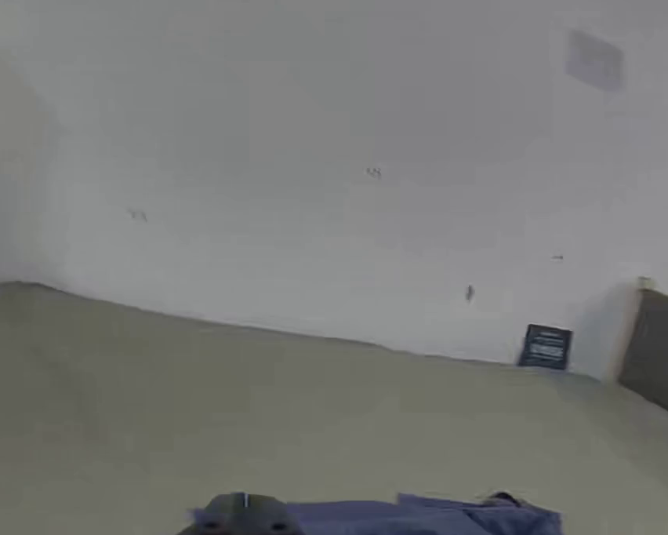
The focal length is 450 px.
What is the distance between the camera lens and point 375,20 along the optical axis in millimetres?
1132

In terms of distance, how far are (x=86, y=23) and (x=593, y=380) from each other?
185.3cm

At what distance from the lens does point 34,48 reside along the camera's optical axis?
1.059 m

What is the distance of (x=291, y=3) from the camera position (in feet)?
3.626

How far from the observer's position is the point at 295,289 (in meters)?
1.241

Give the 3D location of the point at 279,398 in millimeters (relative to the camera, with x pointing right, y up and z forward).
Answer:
(-97, -240, 791)

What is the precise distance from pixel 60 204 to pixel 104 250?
20.4 centimetres

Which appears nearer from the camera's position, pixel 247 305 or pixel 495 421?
pixel 495 421

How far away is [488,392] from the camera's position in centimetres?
100.1

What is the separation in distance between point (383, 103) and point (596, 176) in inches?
27.73

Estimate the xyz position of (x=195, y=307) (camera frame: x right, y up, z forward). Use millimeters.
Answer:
(-395, -114, 1228)

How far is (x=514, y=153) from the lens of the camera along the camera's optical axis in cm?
122.5

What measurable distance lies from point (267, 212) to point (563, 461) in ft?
3.045

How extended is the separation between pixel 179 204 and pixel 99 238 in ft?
0.876

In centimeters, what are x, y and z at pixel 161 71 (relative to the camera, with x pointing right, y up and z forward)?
(-45.6, 56.1, 111.1)

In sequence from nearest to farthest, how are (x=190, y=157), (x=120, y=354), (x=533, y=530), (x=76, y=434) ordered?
(x=533, y=530), (x=76, y=434), (x=120, y=354), (x=190, y=157)

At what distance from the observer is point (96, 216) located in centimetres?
116.4

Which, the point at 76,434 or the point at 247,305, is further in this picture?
the point at 247,305

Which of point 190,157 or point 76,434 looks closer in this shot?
point 76,434

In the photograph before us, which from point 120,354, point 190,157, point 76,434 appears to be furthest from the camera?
point 190,157

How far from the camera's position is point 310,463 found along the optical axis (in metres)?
0.597

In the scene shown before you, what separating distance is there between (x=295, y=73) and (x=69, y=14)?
723 millimetres

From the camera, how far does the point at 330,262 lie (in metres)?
1.237
